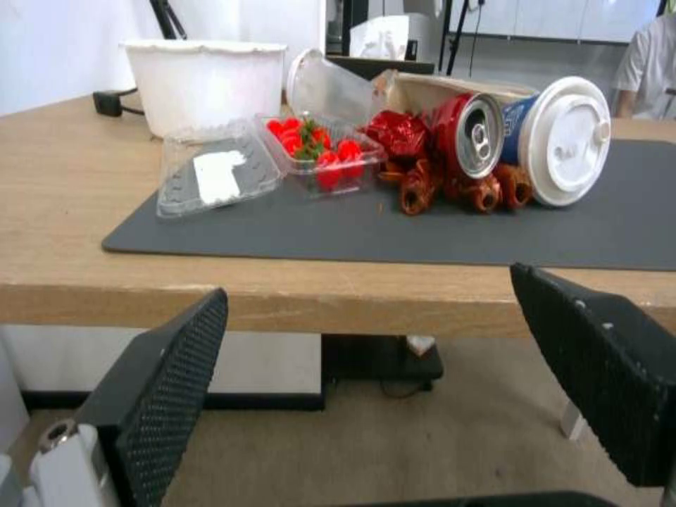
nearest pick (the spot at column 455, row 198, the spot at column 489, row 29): the spot at column 455, row 198
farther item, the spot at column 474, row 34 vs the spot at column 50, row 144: the spot at column 474, row 34
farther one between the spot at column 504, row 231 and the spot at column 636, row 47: the spot at column 636, row 47
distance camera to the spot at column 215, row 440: 1007 mm
